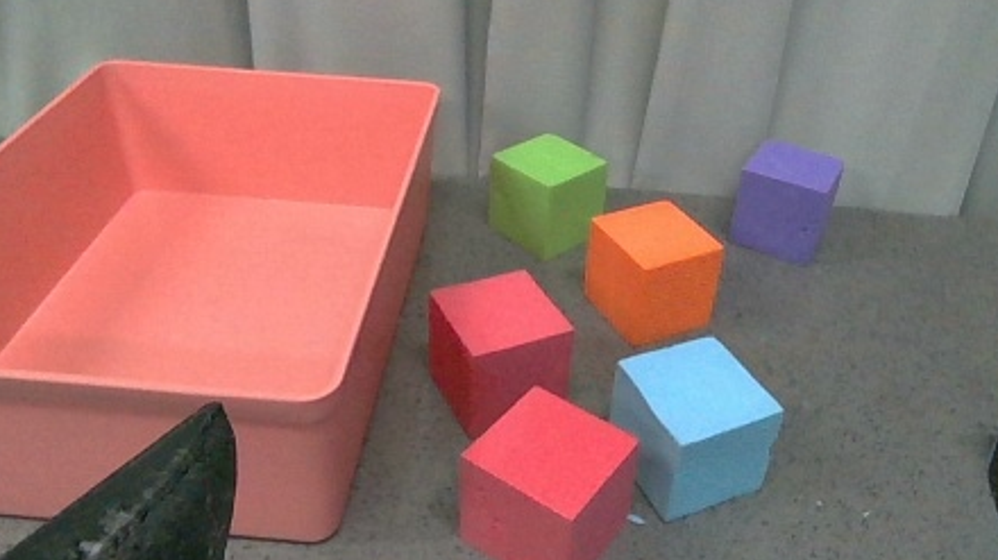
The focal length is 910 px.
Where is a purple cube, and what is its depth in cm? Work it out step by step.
Location: (788, 182)
Endpoints: (765, 253), (801, 148)
Size in pixels = √((801 - 765)² + (253 - 148)²) = 111 px
Physical size ≈ 8.1 cm
Distance from the camera = focal length × physical size / size in pixels = 910 × 8.1 / 111 = 66.4 cm
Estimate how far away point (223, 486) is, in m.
0.10
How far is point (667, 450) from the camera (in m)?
0.43
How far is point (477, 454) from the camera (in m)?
0.40
